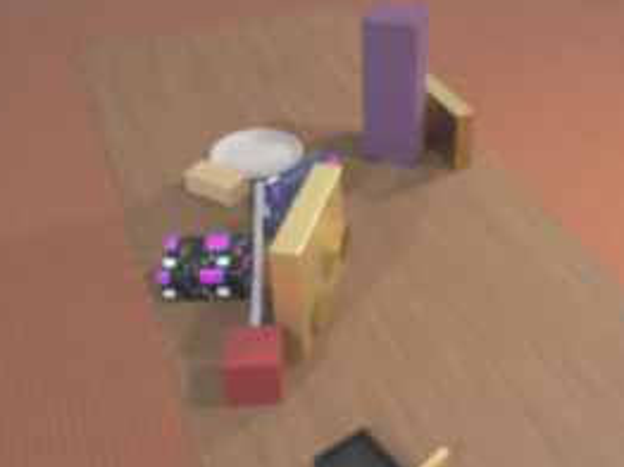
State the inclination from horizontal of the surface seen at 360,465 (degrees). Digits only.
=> 0
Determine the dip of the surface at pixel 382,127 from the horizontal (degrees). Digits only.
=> 90
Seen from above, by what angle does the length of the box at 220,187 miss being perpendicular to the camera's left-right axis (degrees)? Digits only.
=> 54
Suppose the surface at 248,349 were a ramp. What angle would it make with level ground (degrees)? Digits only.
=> 0
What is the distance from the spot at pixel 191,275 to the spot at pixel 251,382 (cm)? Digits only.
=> 18.6
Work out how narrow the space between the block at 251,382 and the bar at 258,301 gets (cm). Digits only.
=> 4.0
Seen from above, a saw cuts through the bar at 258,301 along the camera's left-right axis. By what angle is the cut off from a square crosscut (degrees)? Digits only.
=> 0
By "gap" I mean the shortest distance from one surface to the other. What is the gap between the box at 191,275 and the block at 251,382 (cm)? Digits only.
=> 10.8
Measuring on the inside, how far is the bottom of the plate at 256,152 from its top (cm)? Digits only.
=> 0.8
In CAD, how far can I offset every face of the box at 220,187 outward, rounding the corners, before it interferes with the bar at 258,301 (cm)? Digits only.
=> 1.3
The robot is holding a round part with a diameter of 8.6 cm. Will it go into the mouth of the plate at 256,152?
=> yes
